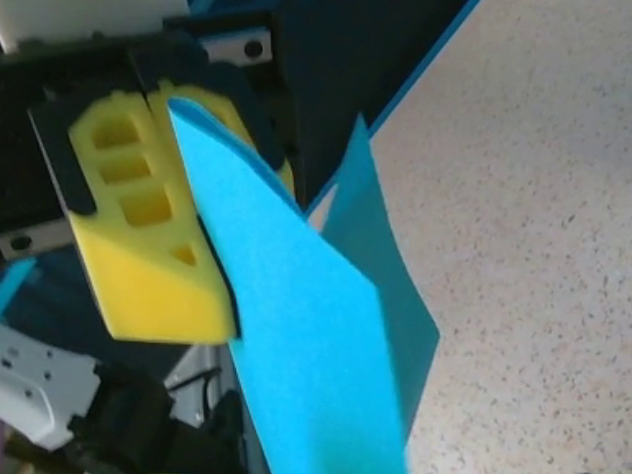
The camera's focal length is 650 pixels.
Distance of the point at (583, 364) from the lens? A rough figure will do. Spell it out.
three hundred nineteen millimetres
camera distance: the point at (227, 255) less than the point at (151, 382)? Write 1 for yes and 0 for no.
1
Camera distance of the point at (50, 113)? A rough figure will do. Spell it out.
one hundred fifty-six millimetres
